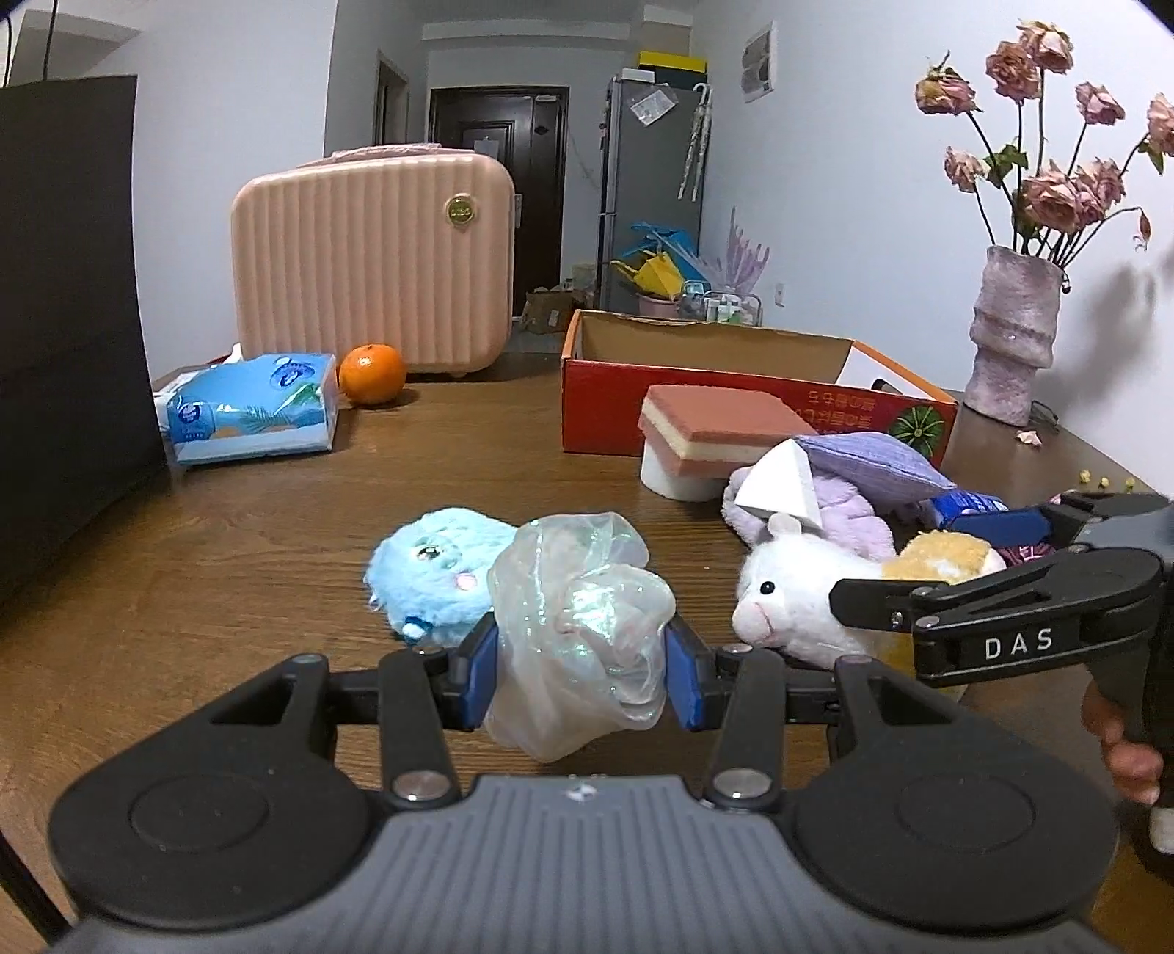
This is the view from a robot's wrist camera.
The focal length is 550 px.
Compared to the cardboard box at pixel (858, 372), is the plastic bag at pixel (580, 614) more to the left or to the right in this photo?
left
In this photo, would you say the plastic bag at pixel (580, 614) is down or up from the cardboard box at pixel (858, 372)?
down
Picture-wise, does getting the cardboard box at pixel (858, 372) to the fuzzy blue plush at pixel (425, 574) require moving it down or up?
down
